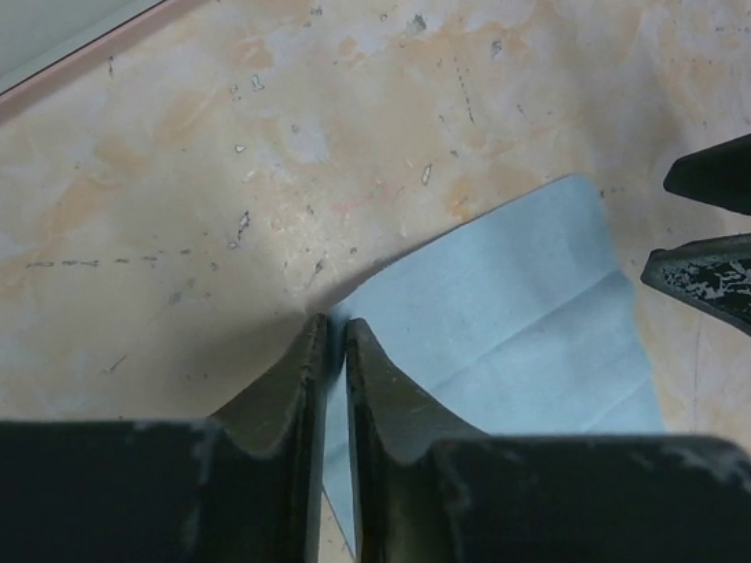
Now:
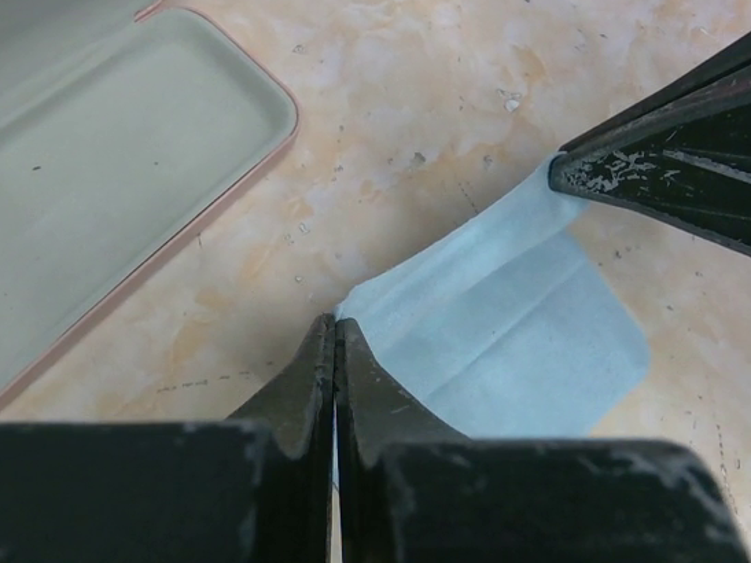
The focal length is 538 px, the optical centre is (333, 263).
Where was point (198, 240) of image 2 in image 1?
[108, 67]
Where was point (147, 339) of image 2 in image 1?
[18, 193]
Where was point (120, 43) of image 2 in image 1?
out of view
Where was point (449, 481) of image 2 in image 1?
on the gripper
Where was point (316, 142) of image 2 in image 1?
out of view
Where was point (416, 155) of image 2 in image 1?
[416, 18]
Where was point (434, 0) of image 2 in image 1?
out of view
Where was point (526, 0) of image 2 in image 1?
out of view
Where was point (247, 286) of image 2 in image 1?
[169, 145]
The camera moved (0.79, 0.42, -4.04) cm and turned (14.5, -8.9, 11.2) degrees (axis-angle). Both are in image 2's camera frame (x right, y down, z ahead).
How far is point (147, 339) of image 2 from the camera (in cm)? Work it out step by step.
Match in image 1: (18, 193)
Lens distortion: small
Corrected for the turn = (18, 193) rotated by (-14.5, 8.9, -11.2) degrees = (124, 381)
Disparity in y = 381 - 339 = 42 px
Pixels from centre = 381 - 263 = 118 px
Depth = (focal length * move down - pixels from centre * move ahead) / disparity = (538 * 0.42 - 118 * (-4.04)) / 42 = (225.96 - (-476.72)) / 42 = 702.68 / 42 = 16.7 cm
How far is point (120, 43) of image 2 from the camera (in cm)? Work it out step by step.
Match in image 1: out of view, so can't triangulate
Depth by eye ~ 19.7 cm
